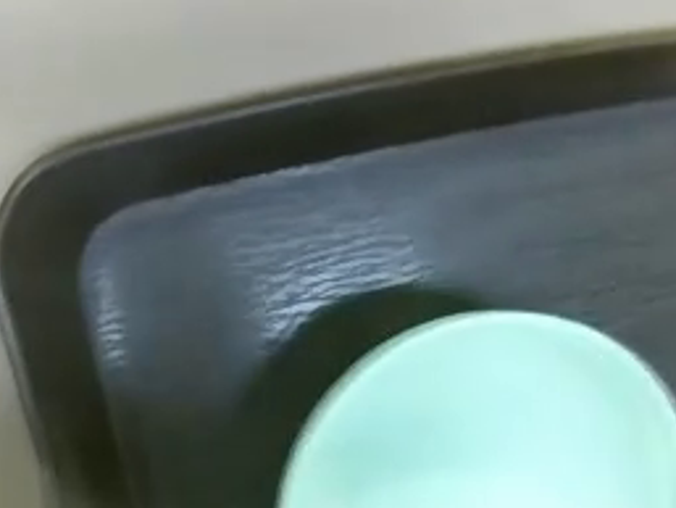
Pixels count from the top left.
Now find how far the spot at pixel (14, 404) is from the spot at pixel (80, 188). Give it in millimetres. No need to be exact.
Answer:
Roughly 67 mm.
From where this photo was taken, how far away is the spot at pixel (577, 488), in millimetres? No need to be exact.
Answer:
245 mm, roughly.
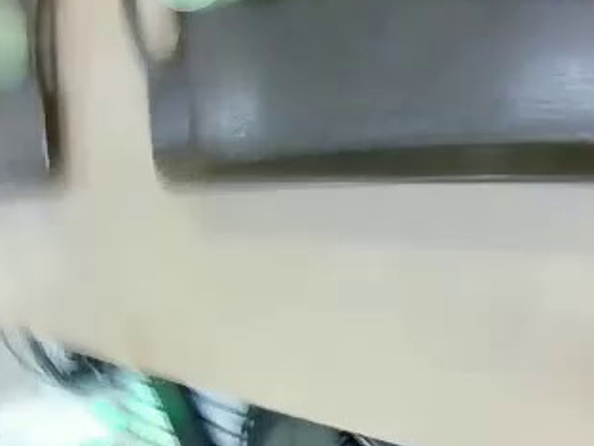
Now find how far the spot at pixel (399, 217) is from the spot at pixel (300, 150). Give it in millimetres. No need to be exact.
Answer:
Roughly 79 mm.
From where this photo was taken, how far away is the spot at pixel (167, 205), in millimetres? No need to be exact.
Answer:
533 mm, roughly.
